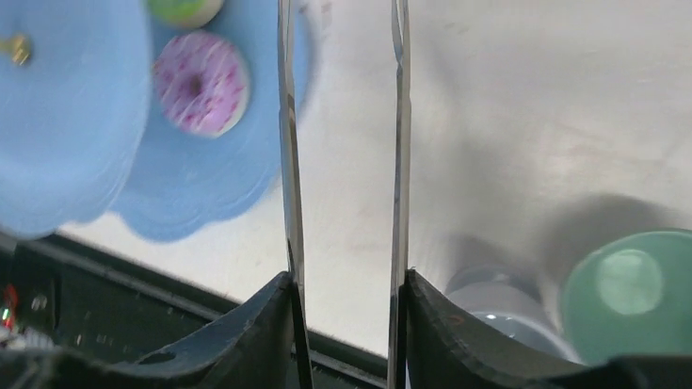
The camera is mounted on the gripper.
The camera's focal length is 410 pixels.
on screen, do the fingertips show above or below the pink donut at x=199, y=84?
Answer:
below
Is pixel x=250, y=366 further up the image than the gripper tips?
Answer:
no
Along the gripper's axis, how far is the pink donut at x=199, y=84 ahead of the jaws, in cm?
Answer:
16.3
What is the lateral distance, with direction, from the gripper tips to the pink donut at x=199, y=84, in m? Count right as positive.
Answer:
-0.100
